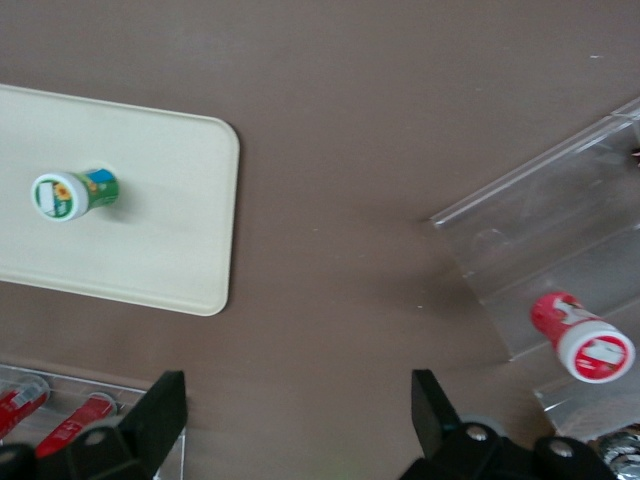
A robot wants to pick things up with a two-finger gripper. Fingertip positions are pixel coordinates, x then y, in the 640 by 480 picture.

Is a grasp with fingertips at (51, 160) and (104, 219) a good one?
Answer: Yes

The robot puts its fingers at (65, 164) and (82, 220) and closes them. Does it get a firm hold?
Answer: Yes

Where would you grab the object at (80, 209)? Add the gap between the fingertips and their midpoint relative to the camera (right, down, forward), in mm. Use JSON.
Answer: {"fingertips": [[60, 162], [86, 223]], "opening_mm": 76, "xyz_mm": [-296, -55, 450]}

